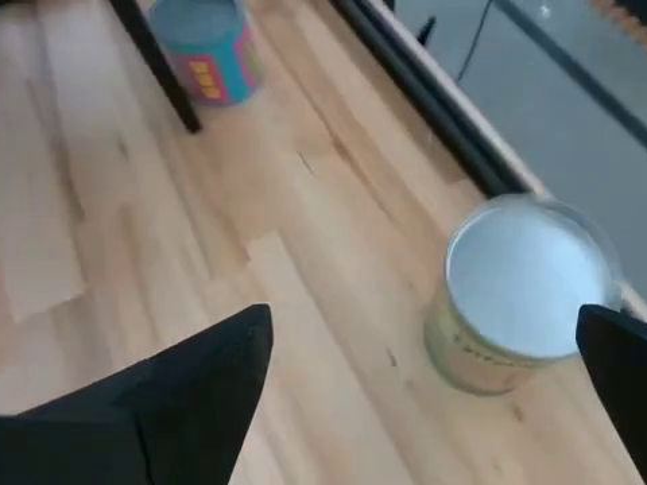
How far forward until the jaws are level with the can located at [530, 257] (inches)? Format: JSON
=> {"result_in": 2.7}
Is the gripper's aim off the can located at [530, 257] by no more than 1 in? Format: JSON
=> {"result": false}
